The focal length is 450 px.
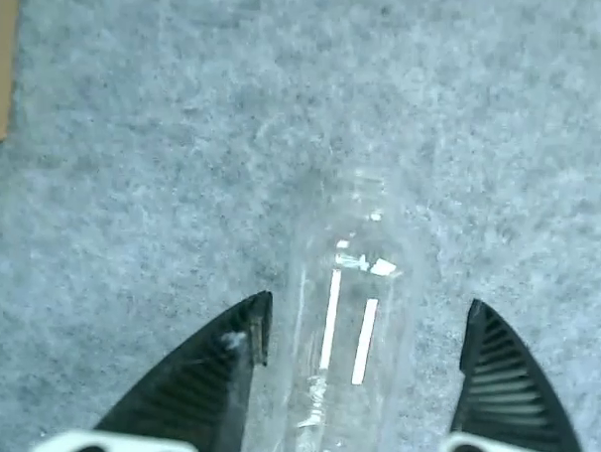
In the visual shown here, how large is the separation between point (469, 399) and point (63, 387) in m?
0.156

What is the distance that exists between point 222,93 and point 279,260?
0.059m

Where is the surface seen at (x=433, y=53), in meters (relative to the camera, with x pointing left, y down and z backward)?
(-0.041, -0.053, -0.136)

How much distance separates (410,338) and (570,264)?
64mm

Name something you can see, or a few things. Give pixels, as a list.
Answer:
- clear uncapped bottle (348, 312)

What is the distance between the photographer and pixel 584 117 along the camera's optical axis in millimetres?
142

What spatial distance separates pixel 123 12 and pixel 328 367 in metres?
0.139

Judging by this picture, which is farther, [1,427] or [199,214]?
[1,427]

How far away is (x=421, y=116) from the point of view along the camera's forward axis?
14.2 centimetres

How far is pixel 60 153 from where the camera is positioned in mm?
147

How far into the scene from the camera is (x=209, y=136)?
14.5 cm

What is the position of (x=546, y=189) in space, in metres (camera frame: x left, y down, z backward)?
(-0.084, -0.013, -0.150)

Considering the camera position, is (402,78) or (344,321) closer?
(402,78)

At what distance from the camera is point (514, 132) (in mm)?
144

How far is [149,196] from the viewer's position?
0.151 m

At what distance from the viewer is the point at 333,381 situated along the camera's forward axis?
17.6cm

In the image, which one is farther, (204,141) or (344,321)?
(344,321)

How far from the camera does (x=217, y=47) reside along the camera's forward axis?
0.136 m
